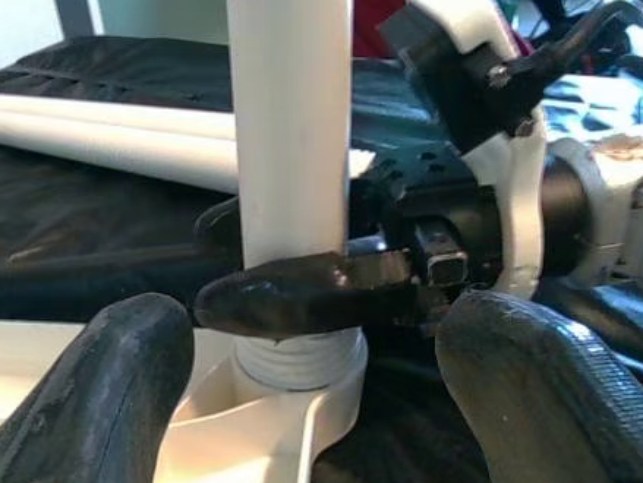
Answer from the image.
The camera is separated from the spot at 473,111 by 0.20 m.
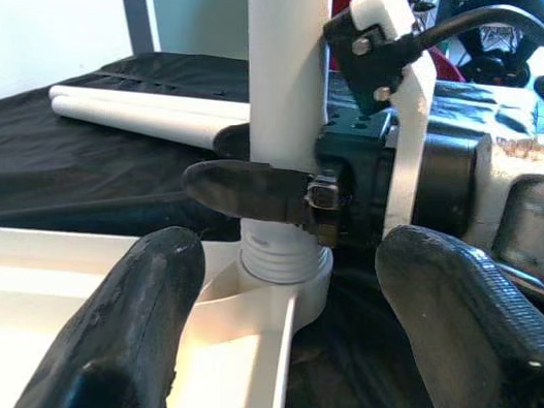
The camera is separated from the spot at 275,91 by 0.16 m.
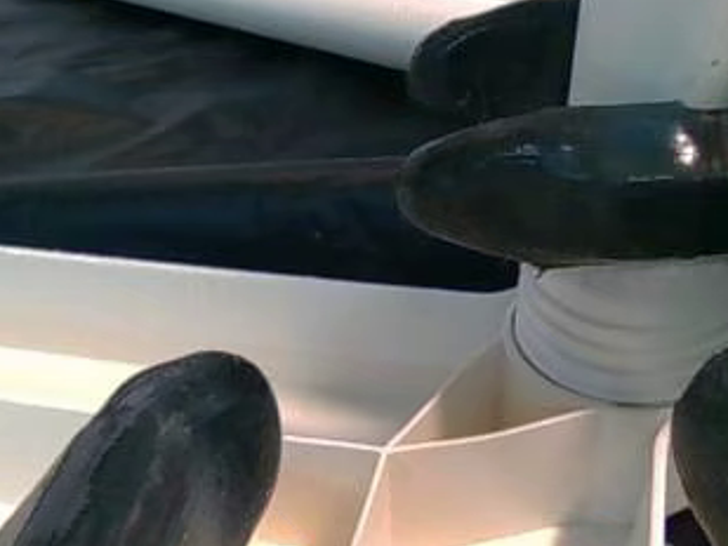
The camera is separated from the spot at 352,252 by 0.29 m.
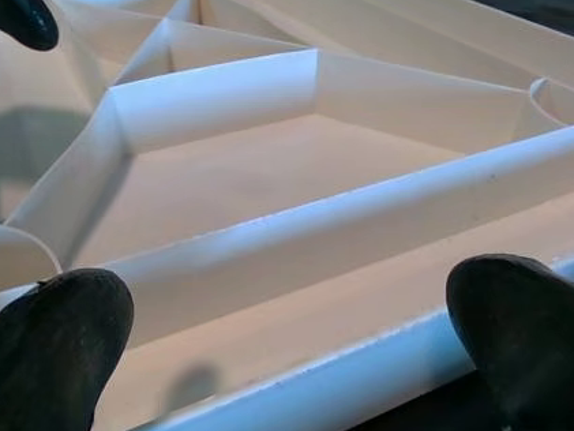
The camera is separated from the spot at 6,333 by 0.07 m.
